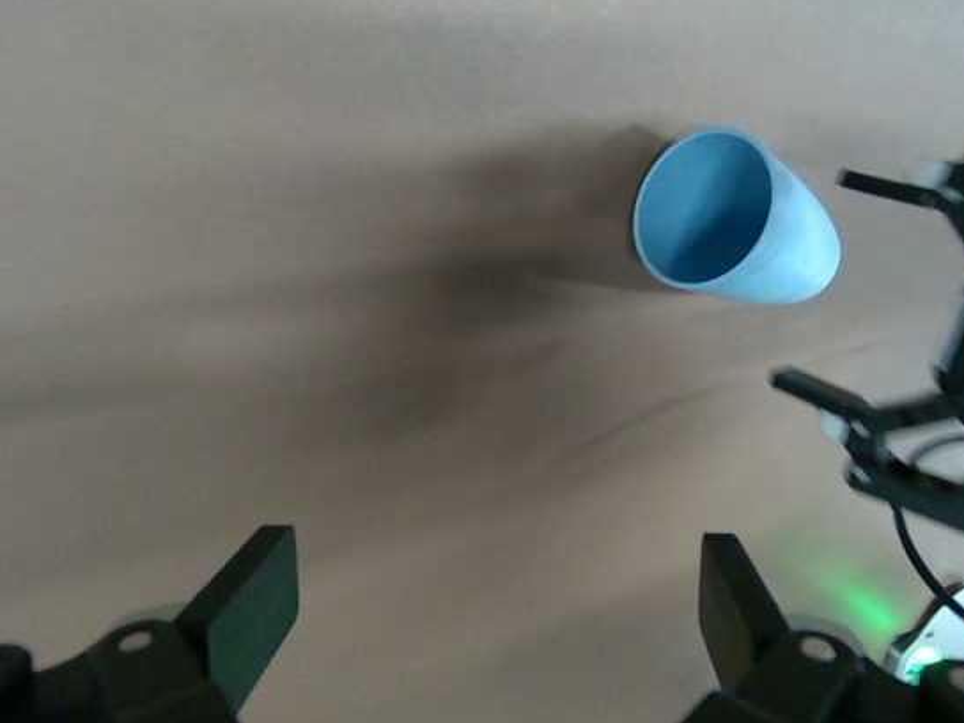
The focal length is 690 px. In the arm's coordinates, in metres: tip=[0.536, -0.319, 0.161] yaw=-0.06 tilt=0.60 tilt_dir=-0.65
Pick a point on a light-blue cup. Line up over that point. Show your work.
Light-blue cup: at (727, 224)
Spot straight below the gripper: (329, 328)
Error right in the picture ≈ 0.219 m
Error up in the picture ≈ 0.014 m
Picture right, in the arm's axes = (cos(yaw), sin(yaw)) = (cos(-0.06), sin(-0.06)) = (0.998, -0.060)
Picture up, in the arm's axes = (-sin(yaw), cos(yaw)) = (0.060, 0.998)
Move = error right * picture right + error up * picture up = 0.219 * (0.998, -0.060) + 0.014 * (0.060, 0.998) = (0.219, 0.001) m
Goal = tip + move = (0.536, -0.319) + (0.219, 0.001) = (0.755, -0.318) m
Length of the move = sqrt(0.219^2 + 0.001^2) = 0.219 m
Already lined up (within 0.02 m)? 0.219 >= 0.02, so no
